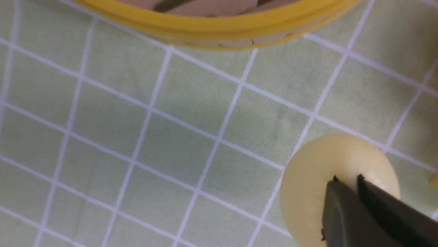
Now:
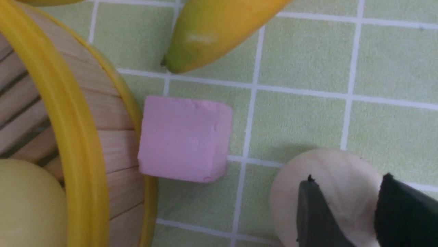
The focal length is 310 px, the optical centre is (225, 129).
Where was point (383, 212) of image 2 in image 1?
on the gripper
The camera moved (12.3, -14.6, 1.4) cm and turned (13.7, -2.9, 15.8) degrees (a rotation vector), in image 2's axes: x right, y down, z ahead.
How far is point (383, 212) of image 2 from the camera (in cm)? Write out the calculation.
In image 1: it moves with the camera, so can't triangulate
Depth ≈ 11.6 cm
